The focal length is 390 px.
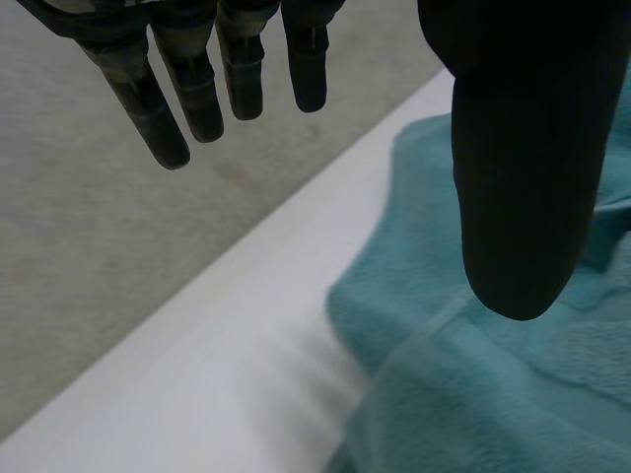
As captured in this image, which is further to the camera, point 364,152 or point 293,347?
point 364,152

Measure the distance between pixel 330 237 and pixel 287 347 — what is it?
18.1 cm

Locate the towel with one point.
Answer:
[492,385]

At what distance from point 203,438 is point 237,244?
1.099 ft

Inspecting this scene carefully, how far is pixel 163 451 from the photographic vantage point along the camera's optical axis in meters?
0.411

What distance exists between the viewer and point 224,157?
0.657 metres

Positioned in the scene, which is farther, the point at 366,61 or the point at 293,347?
the point at 366,61

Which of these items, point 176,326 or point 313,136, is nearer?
point 176,326

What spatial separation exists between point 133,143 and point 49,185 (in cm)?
12.8

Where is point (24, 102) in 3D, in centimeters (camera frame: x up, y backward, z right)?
(18.4, -51.4, -39.2)

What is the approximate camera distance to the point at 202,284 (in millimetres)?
618

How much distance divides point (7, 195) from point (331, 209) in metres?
0.451

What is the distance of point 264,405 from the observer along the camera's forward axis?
40.3 centimetres

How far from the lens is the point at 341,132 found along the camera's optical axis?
769 mm

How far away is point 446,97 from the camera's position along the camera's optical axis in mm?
788

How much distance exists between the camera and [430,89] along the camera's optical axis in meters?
0.833

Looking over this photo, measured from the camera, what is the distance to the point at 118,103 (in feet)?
1.874

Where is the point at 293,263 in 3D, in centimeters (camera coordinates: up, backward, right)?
(-3.4, -55.5, -3.3)
